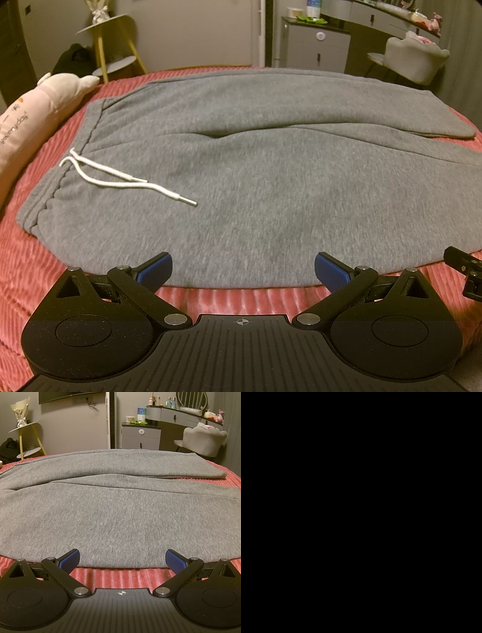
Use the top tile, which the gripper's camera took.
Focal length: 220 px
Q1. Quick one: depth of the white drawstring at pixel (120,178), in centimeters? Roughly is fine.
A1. 28 cm.

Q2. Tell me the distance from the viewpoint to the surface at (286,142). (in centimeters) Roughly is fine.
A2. 30 cm.

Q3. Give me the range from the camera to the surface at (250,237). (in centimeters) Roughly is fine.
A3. 23 cm.

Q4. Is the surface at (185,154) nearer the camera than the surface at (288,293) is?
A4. No.

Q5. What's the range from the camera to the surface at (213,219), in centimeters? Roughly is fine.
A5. 24 cm.

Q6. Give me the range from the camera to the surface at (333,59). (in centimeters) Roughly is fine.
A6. 115 cm.

